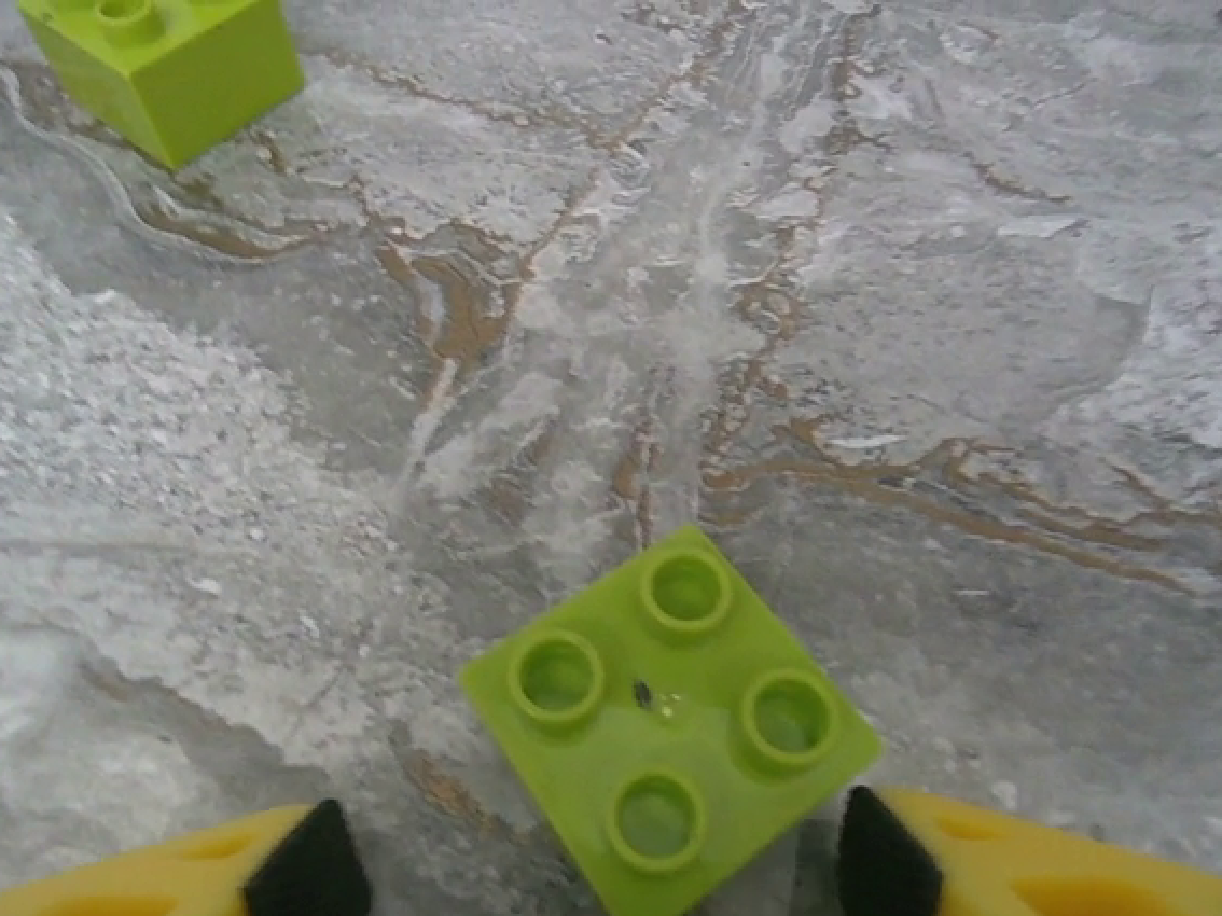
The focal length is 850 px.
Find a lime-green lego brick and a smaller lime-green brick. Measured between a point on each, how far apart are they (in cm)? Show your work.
Lime-green lego brick: pixel (662, 716), depth ≈ 8.4 cm
Smaller lime-green brick: pixel (175, 74), depth ≈ 14.0 cm
Gap across the image ≈ 12.1 cm
Depth gap = 14.0 - 8.4 = 5.6 cm
Total distance = √(gap across the image² + depth gap²) = √(12.1² + 5.6²) = 13.3 cm
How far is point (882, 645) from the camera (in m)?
0.11
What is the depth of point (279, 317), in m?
0.13
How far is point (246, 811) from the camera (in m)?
0.10
